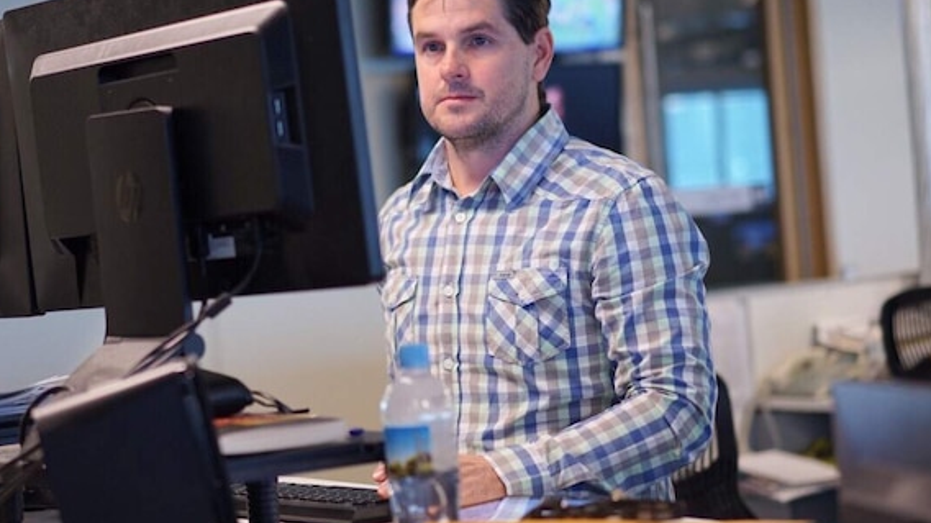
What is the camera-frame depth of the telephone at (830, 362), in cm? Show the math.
Opposite edges: (770, 373), (881, 374)
True size parallel to the image plane: about 35.2 cm
Size in the image = sqrt((881 - 770)^2 + (374 - 373)^2) = 111 px
Focal length: about 1660 px
Distance from the camera = focal length * true size / size in the image = 1660 * 35.2 / 111 = 526.4 cm
